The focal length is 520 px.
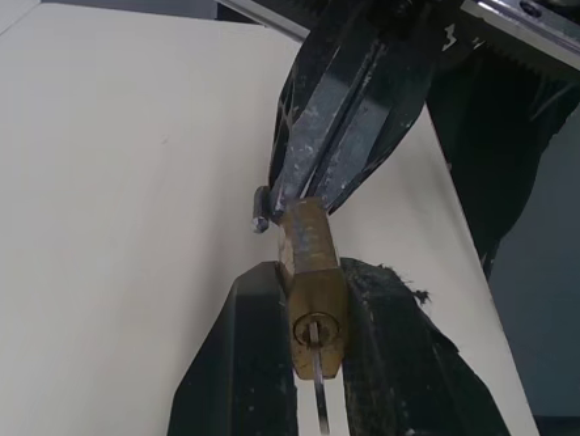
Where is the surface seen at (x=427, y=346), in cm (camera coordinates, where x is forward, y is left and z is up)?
(7.0, -1.8, -1.7)

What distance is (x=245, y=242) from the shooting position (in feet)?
0.899

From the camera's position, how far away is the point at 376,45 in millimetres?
132

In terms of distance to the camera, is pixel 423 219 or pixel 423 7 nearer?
pixel 423 7

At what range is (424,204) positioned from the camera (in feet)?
1.049

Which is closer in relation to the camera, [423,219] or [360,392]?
[360,392]

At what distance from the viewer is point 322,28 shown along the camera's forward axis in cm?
13.2

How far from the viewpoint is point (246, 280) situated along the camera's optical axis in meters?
0.084

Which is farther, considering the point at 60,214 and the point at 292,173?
the point at 60,214

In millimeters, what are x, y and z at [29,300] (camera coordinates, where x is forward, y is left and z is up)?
(228, 119, -38)

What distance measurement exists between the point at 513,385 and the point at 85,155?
271 millimetres

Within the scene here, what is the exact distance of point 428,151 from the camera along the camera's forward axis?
36.9 centimetres

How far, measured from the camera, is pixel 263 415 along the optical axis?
2.38 inches

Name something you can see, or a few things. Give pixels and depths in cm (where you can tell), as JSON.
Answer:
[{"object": "tiny gold-coloured brass padlock", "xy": [312, 287], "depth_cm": 8.6}, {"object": "thin silvery metal key", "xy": [321, 399]}]

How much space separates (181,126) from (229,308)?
0.303 m

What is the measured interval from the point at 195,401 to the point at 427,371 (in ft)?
0.098

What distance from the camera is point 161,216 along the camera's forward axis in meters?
0.283

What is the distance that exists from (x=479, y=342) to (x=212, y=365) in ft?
0.694
